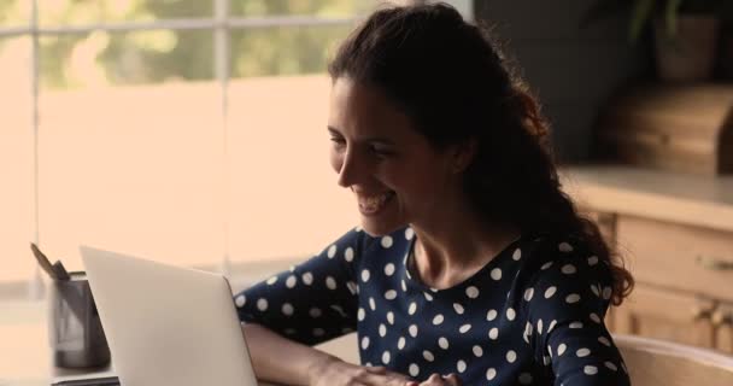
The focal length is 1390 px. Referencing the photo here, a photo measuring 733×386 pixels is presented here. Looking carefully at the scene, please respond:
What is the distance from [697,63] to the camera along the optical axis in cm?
365

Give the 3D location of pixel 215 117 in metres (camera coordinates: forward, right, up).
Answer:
(3.80, -0.41, 0.21)

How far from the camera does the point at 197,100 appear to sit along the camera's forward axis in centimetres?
733

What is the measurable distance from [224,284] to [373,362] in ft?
1.61

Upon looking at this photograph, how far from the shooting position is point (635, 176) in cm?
344

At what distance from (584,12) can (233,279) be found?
116 centimetres

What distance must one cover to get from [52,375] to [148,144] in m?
5.82

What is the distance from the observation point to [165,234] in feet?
22.4

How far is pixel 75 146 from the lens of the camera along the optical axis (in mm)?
7406

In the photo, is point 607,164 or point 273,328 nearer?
point 273,328

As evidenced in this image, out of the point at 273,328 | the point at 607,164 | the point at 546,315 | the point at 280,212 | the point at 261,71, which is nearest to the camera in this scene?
the point at 546,315

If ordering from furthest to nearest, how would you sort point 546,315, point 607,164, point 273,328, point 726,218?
point 607,164 → point 726,218 → point 273,328 → point 546,315

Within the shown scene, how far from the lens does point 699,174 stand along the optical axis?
135 inches

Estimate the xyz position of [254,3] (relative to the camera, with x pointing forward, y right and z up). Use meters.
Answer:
(7.48, -0.60, 1.02)

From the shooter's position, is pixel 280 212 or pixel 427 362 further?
pixel 280 212

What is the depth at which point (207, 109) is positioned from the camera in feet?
24.1

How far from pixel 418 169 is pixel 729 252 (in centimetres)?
139

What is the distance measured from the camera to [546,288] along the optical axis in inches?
70.0

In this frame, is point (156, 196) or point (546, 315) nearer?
point (546, 315)

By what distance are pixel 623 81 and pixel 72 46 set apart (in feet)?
13.1

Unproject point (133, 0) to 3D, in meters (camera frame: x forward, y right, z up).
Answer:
(5.82, -0.98, 0.81)

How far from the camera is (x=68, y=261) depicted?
199 inches

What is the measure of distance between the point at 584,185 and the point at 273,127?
17.2ft
